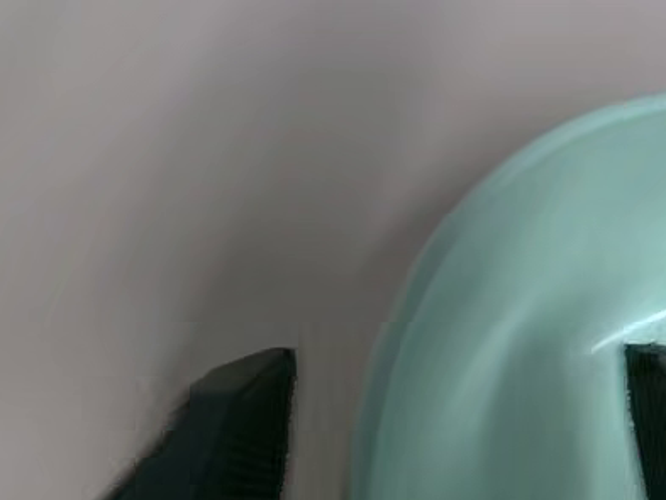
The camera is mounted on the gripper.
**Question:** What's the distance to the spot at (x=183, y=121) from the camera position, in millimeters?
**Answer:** Roughly 166 mm.

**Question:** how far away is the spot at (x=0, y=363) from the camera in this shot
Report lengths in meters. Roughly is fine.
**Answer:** Approximately 0.14 m.

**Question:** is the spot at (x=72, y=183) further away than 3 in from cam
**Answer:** Yes.

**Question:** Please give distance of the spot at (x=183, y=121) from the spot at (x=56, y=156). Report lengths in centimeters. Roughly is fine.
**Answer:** Best guess: 3 cm.

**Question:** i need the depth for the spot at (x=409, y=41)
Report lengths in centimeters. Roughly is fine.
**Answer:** Approximately 18 cm.

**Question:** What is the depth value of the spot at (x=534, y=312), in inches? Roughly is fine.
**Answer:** 4 in or so.

